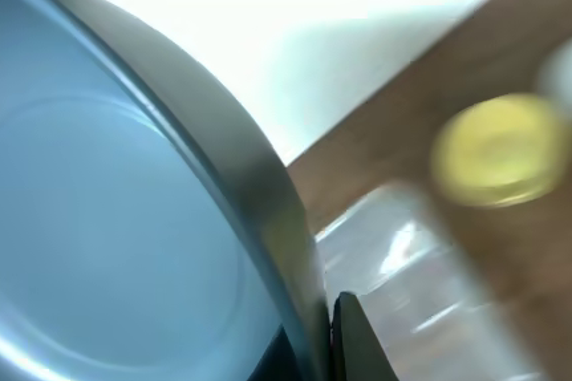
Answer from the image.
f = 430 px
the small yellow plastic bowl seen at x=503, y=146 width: 15.0 cm.
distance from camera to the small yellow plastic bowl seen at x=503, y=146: 47.9 cm.
